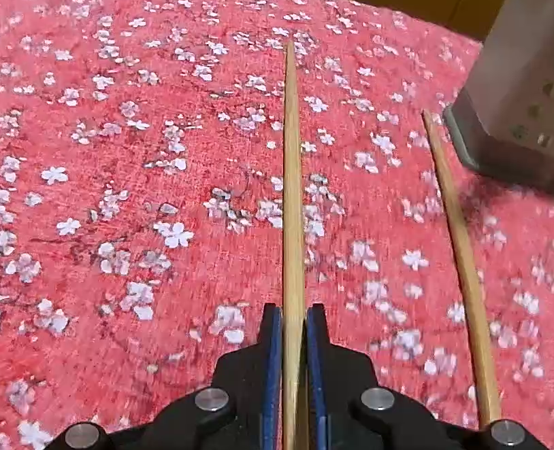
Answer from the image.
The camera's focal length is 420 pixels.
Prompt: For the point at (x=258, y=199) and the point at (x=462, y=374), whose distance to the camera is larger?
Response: The point at (x=258, y=199).

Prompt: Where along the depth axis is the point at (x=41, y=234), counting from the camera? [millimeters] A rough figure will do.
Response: 132 mm.

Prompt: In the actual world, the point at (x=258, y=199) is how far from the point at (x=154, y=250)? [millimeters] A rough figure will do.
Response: 45 mm.

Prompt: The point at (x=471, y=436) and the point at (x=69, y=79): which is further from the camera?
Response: The point at (x=69, y=79).

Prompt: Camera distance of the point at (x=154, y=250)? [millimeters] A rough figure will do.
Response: 138 mm.

